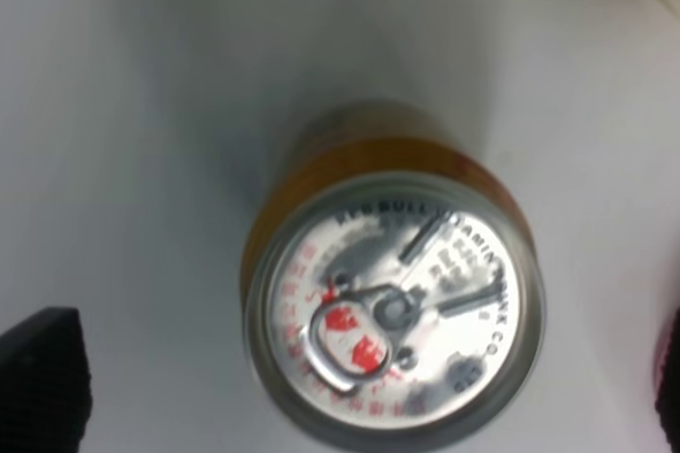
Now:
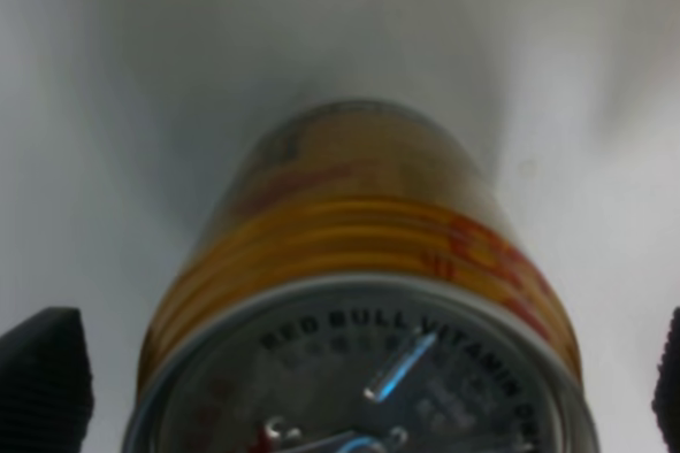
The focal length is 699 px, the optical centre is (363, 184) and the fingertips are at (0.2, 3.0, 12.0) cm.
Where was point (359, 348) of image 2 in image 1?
[396, 226]
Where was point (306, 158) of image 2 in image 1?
[351, 124]
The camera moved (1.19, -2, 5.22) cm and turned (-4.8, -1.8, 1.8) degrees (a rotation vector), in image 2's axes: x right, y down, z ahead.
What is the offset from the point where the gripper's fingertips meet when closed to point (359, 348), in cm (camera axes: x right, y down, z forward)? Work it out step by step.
Match in image 1: (396, 226)
Lens distortion: small
Corrected for the turn = (396, 226) rotated by (4.8, 1.8, -1.8) degrees = (418, 166)
Parallax in y = 166 − 348 = -182 px
Pixels from centre = 166 − 184 = -18 px
Depth = (focal length × move down − pixels from centre × move ahead) / parallax = (699 × (-2) − (-18) × 5.22) / (-182) = (-1398 − (-93.96)) / (-182) = -1304.04 / (-182) = 7.2 cm
Right of the camera = (x − centre x) × depth / focal length = (359 − 363) × 7.2 / 699 = 0.0 cm
Down from the camera = (y − centre y) × depth / focal length = (348 − 184) × 7.2 / 699 = 1.7 cm
Offset = (right, down, depth) − fingertips = (0.0, 1.7, 7.2) − (0.2, 3.0, 12.0) = (-0.2, -1.3, -4.8) cm
Would closing now pinch that exact spot? no
